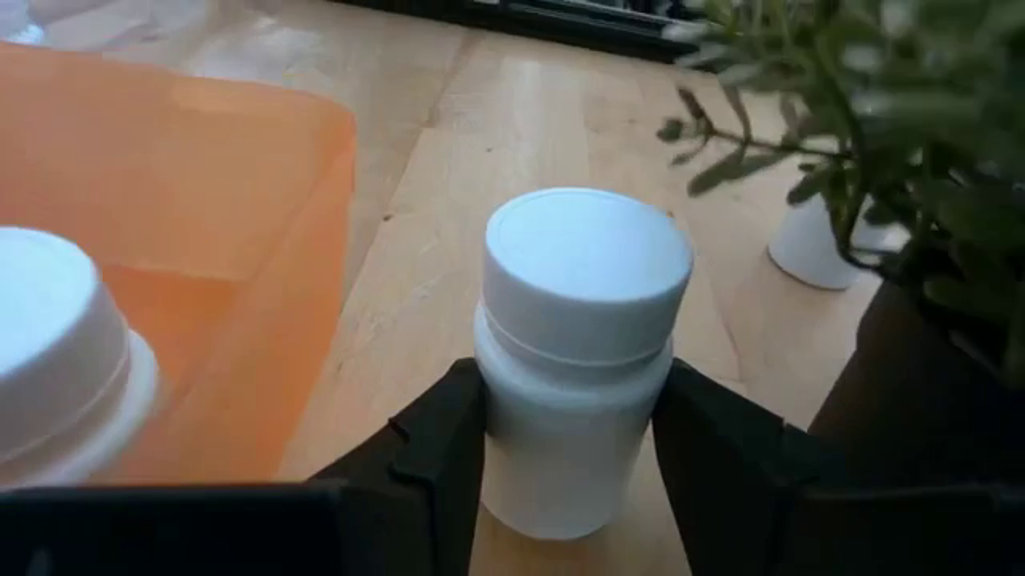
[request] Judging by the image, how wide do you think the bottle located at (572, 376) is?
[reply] The bottle located at (572, 376): about 35 millimetres.
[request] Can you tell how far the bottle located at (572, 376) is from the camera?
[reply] I'd say 86 millimetres.
